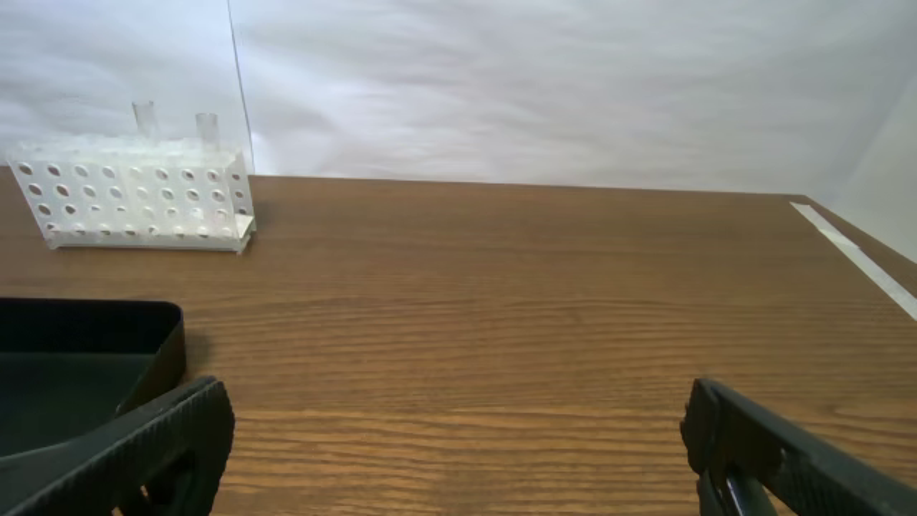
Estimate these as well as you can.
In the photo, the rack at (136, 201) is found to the left of the gripper.
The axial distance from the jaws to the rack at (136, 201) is 12in.
